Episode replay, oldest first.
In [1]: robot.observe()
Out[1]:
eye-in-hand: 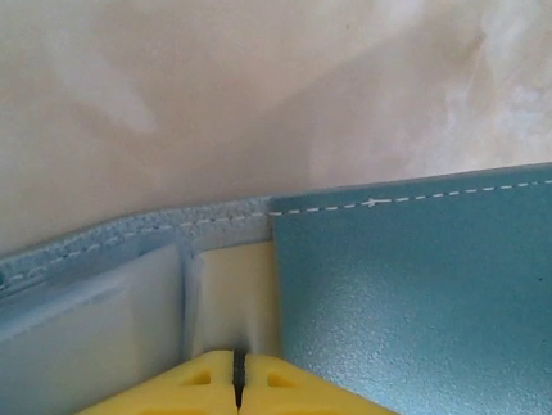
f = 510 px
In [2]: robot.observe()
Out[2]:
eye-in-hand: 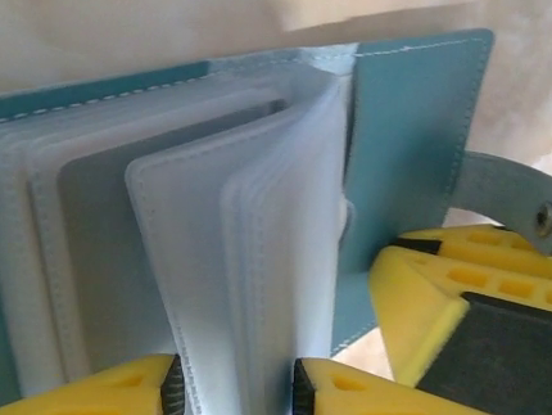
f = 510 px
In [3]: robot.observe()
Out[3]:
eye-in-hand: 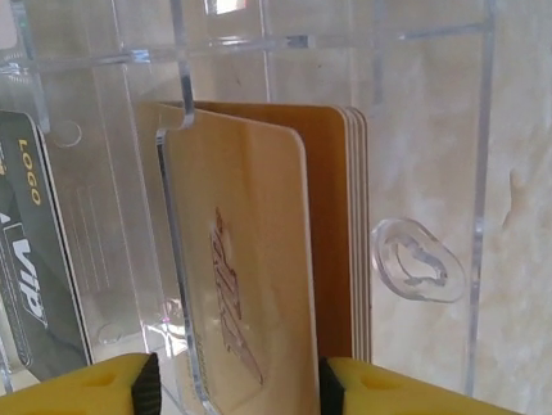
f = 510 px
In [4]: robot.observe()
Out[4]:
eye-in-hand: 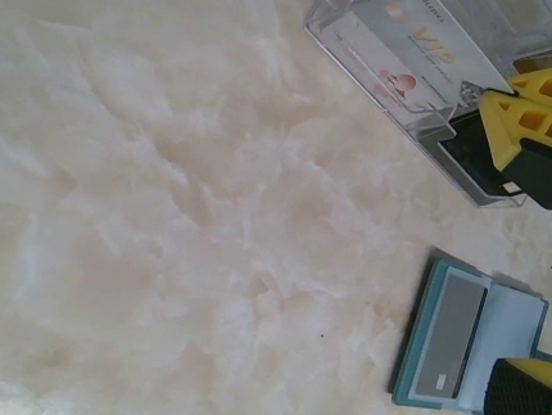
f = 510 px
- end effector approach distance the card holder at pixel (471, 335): 220 millimetres.
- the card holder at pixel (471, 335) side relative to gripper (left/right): Right.
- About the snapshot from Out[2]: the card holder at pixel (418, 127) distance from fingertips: 94 millimetres.
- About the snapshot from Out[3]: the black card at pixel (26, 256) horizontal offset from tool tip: Left 56 millimetres.
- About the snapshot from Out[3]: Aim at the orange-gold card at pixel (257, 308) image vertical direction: Up.
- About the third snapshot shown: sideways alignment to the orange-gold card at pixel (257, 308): Right 3 millimetres.
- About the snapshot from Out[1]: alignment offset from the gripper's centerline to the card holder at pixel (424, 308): Right 35 millimetres, up 11 millimetres.
